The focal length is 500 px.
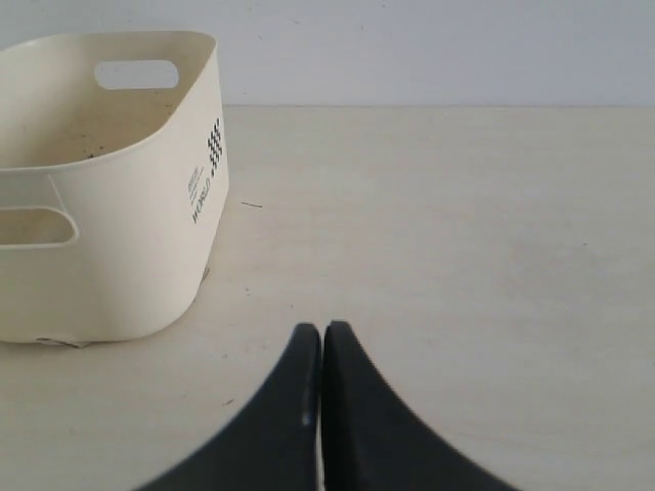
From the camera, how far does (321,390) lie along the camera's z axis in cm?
9.7

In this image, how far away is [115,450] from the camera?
0.926 feet

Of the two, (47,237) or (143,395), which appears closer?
(143,395)

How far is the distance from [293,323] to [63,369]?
15.0cm

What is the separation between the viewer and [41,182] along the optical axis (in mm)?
251

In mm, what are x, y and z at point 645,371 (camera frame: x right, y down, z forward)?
(195, 91, 311)

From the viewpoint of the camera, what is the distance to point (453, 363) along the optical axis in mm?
322

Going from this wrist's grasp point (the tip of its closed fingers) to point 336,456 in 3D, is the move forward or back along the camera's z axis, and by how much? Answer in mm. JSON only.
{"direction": "back", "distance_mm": 36}

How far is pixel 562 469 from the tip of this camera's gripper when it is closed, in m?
0.213

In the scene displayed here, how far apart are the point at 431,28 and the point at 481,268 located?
334 millimetres

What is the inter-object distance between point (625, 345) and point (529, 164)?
0.781ft

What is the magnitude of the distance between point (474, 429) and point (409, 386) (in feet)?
0.142

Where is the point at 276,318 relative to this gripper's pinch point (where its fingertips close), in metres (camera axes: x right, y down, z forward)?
(-0.035, 0.036, 0.237)

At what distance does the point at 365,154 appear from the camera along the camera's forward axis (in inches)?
21.72

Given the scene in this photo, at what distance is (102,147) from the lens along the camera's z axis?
1.613 ft

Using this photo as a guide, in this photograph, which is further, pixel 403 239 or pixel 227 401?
pixel 403 239

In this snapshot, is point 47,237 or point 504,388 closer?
point 504,388

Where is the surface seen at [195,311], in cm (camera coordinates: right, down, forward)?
(-9.4, 6.4, 36.6)

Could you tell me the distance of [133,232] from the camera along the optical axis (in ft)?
0.946

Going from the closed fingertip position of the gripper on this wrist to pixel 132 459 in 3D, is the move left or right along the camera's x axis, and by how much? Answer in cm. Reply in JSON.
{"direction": "left", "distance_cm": 10.5}

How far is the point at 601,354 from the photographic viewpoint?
32.3cm

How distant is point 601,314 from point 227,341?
0.257m

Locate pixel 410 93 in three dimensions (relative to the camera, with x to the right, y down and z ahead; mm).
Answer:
(109, -167, 650)

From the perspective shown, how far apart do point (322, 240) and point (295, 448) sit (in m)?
0.360

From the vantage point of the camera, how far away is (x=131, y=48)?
443mm
